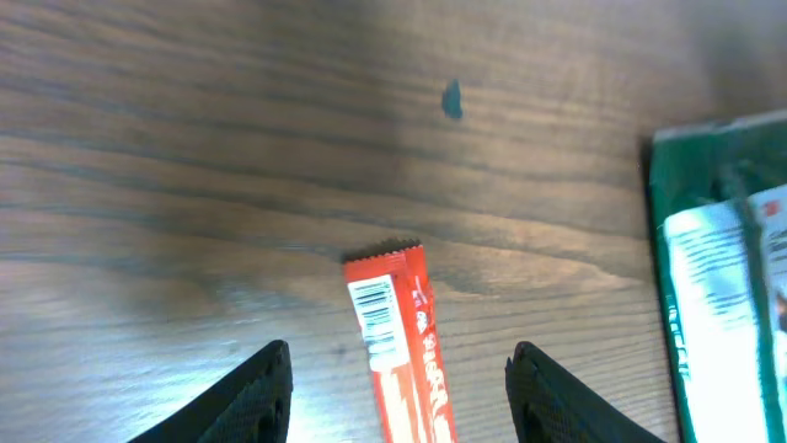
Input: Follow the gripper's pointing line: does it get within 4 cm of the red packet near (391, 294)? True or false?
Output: true
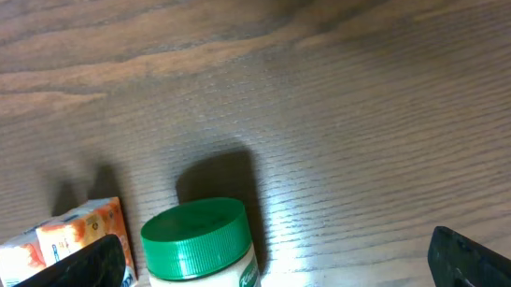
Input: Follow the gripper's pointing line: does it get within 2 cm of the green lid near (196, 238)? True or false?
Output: false
